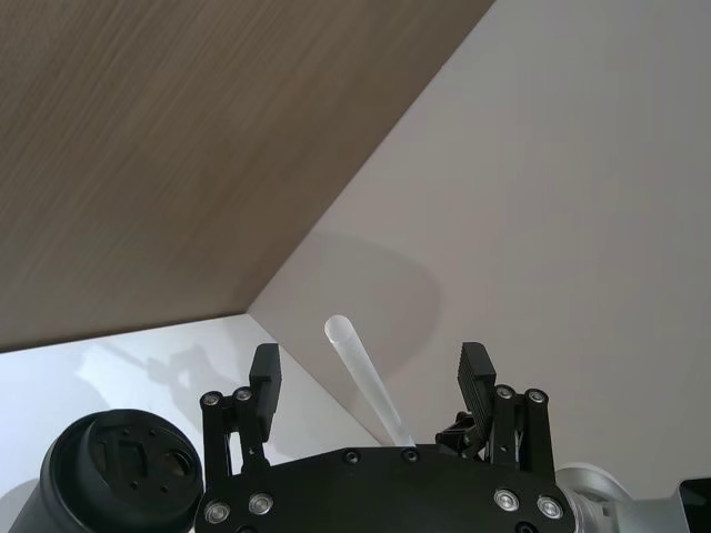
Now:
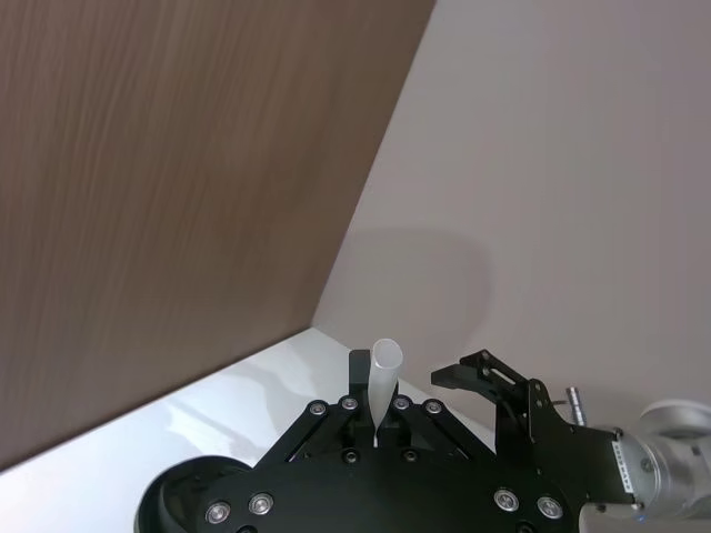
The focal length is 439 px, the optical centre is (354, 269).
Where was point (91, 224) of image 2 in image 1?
[82, 125]
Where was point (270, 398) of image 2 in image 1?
[192, 372]
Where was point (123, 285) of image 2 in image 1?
[88, 205]
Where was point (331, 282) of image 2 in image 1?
[280, 274]
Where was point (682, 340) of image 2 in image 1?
[588, 414]
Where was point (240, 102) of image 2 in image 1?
[270, 61]
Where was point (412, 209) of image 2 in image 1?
[382, 226]
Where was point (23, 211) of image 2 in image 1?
[16, 81]
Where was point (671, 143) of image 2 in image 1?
[625, 238]
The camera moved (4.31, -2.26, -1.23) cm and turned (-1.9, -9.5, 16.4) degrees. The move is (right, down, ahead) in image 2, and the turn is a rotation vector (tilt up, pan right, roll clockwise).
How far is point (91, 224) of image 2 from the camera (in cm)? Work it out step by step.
Match in image 1: (82, 125)
Lens distortion: small
With the camera's turn undone = (82, 125) rotated by (1.9, 9.5, -16.4) degrees = (144, 189)
Shift in x = 144 - 91 = 53 px
Pixels from centre = 144 - 354 = -210 px
Depth = (focal length * move right - pixels from centre * move ahead) / shift = (439 * 4.31 - (-210) * (-1.23)) / 53 = (1892.09 - 258.3) / 53 = 1633.79 / 53 = 30.8 cm
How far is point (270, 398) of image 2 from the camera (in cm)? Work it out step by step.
Match in image 1: (192, 372)
Lens distortion: small
With the camera's turn undone = (192, 372) rotated by (1.9, 9.5, -16.4) degrees = (302, 383)
Shift in x = 302 - 270 = 32 px
Pixels from centre = 302 - 354 = -52 px
Depth = (focal length * move right - pixels from centre * move ahead) / shift = (439 * 4.31 - (-52) * (-1.23)) / 32 = (1892.09 - 63.96) / 32 = 1828.13 / 32 = 57.1 cm
